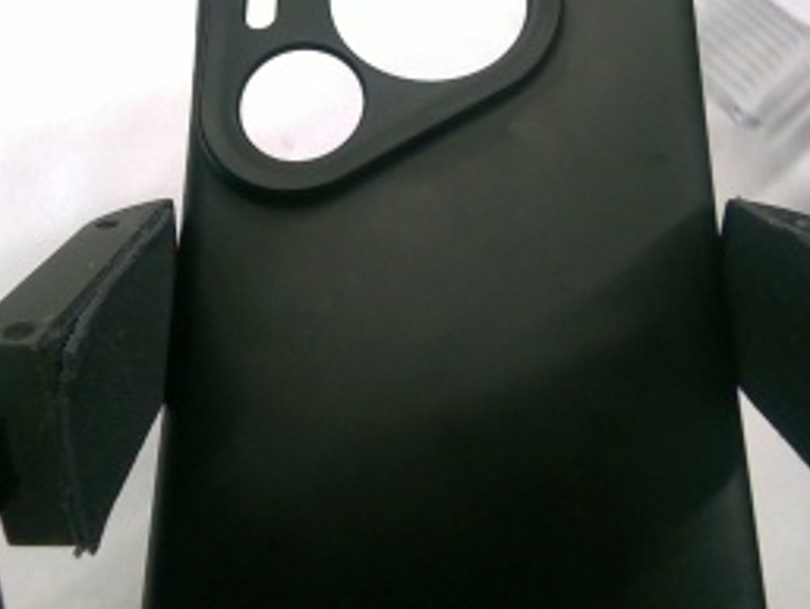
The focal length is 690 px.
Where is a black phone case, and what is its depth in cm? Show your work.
Location: (452, 430)
Opposite edges: (184, 230), (713, 230)
Apparent size = 713 − 184 = 529 px
Actual size ≈ 7.2 cm
Distance = focal length × actual size ÷ apparent size = 690 × 7.2 ÷ 529 = 9.4 cm
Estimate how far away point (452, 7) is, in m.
0.273
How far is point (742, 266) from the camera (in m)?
0.088
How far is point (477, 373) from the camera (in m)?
0.088
